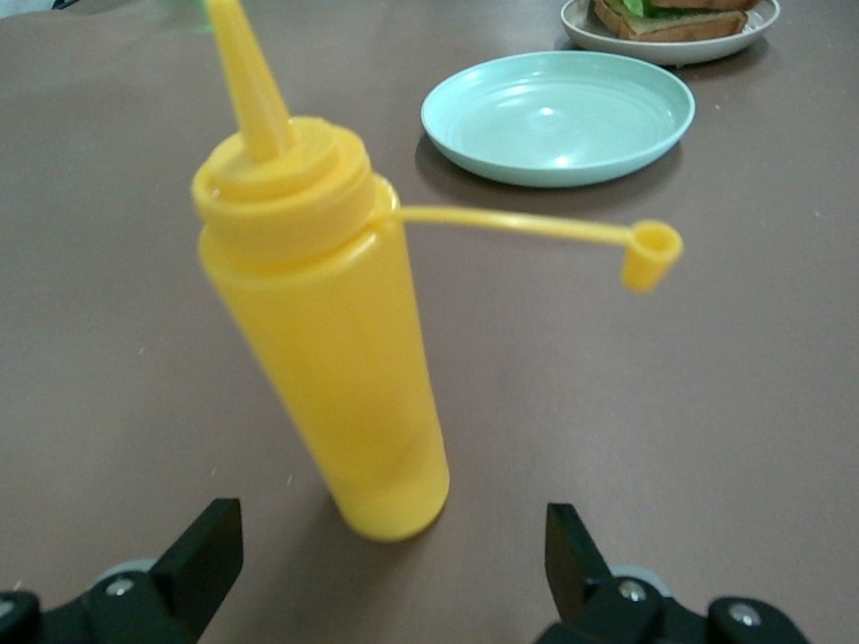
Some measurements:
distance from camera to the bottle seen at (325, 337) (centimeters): 11
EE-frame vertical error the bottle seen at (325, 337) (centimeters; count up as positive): 6
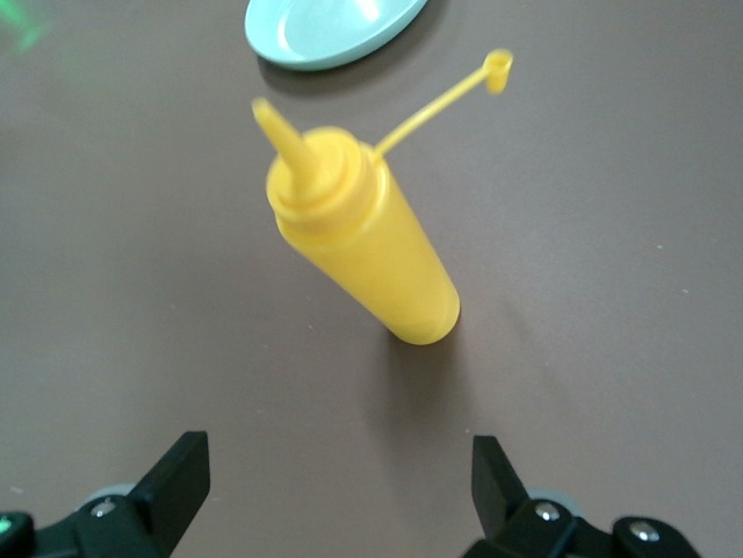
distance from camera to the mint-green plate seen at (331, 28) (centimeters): 42
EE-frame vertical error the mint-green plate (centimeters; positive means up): 26
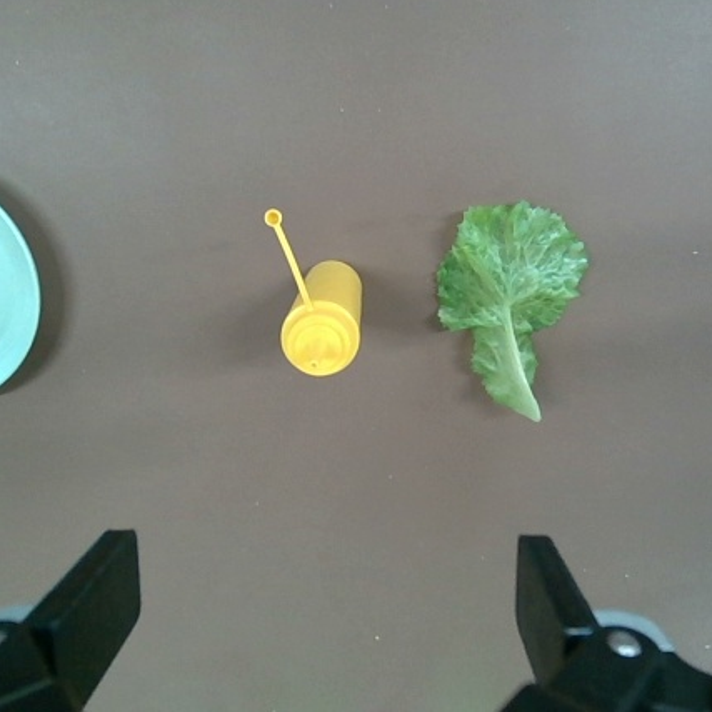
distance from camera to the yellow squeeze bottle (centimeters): 38
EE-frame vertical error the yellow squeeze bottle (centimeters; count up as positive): 3
